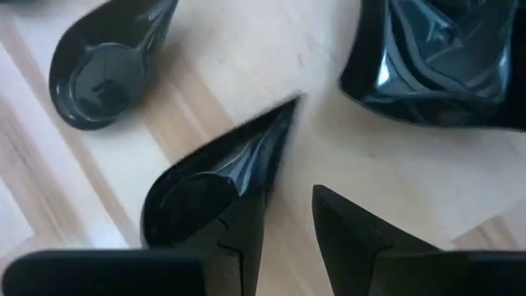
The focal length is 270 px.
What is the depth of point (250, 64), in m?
0.126
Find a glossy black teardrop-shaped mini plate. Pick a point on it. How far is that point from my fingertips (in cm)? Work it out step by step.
Where the fingertips would meet: at (290, 196), depth ≈ 10.9 cm
Glossy black teardrop-shaped mini plate: at (108, 46), depth ≈ 12.3 cm
Forward = object depth - fingertip depth = 12.3 - 10.9 = 1.4 cm
Right of the fingertips ≈ -8.2 cm
Down from the fingertips ≈ -6.6 cm
Distance = √(forward² + right² + down²) = √(1.4² + (-8.2)² + (-6.6)²) = 10.6 cm
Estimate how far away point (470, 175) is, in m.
0.116
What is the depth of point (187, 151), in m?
0.135
